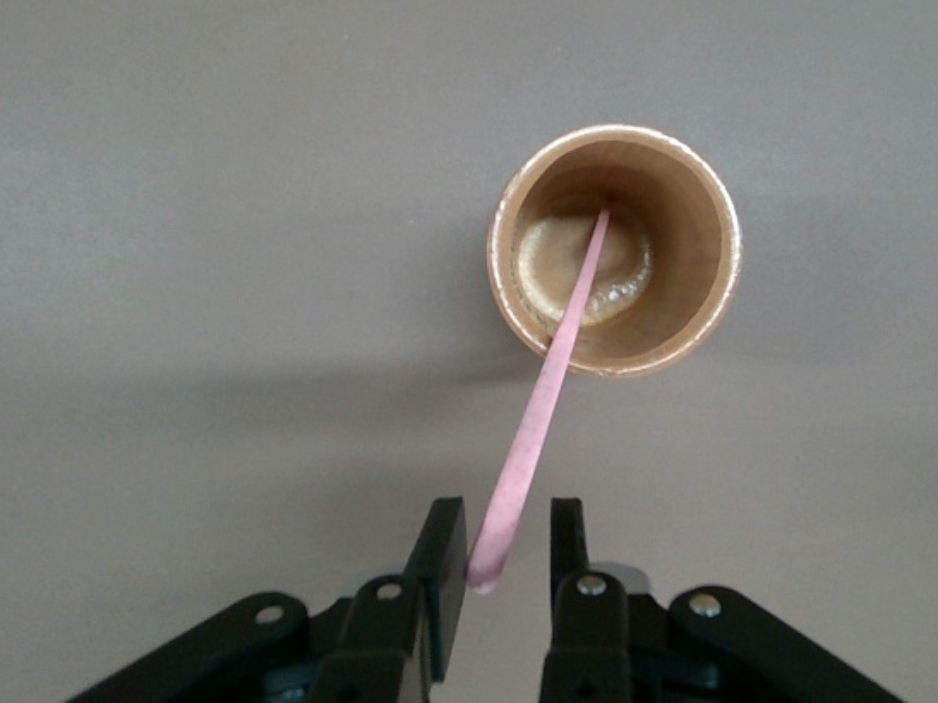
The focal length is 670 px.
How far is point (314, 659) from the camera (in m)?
0.106
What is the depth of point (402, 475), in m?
0.331
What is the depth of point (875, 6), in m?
0.327
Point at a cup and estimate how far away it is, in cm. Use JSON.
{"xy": [671, 258], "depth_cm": 27.2}
